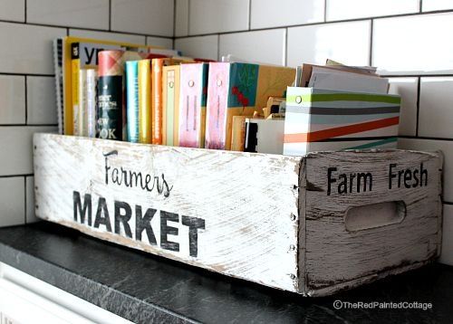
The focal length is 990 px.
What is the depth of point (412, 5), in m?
1.669
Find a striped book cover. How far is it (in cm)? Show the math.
Location: (339, 120)
Endpoints: (284, 121), (399, 119)
Apparent size = sqrt((399 - 284)**2 + (121 - 119)**2) = 115 px
Real size ~ 17.1 cm
Depth = focal length * real size / apparent size = 990 * 17.1 / 115 = 147.2 cm
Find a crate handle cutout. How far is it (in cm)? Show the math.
Location: (374, 215)
Endpoints: (344, 222), (405, 209)
Apparent size = sqrt((405 - 344)**2 + (222 - 209)**2) = 62 px
Real size ~ 9.5 cm
Depth = focal length * real size / apparent size = 990 * 9.5 / 62 = 151.7 cm
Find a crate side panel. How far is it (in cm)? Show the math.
Location: (178, 206)
Endpoints: (34, 170), (295, 230)
Apparent size = sqrt((295 - 34)**2 + (230 - 170)**2) = 268 px
Real size ~ 41.9 cm
Depth = focal length * real size / apparent size = 990 * 41.9 / 268 = 154.8 cm
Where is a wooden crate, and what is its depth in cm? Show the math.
Location: (251, 206)
Endpoints: (37, 185), (439, 228)
Apparent size = sqrt((439 - 37)**2 + (228 - 185)**2) = 404 px
Real size ~ 61.9 cm
Depth = focal length * real size / apparent size = 990 * 61.9 / 404 = 151.7 cm
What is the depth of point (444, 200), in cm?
164.5
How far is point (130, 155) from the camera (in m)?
1.660
